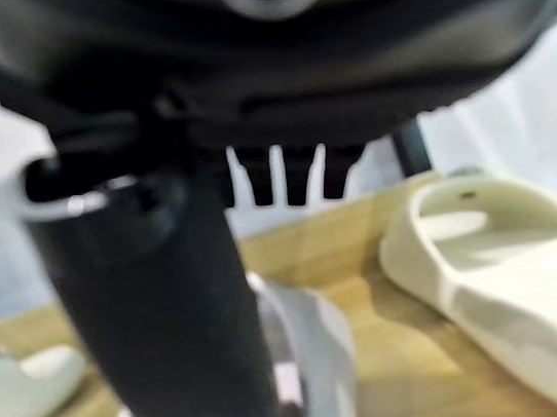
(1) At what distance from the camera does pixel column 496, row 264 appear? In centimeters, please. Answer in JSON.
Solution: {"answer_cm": 15.9}
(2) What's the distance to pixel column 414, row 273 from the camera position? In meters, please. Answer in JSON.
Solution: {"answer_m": 0.183}
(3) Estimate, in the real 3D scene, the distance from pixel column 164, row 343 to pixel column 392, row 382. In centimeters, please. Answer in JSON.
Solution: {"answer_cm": 12.2}
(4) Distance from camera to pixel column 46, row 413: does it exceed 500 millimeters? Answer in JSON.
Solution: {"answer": false}
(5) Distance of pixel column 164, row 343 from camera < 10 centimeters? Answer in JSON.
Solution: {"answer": true}
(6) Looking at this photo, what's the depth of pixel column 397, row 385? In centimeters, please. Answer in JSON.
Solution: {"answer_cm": 14.0}
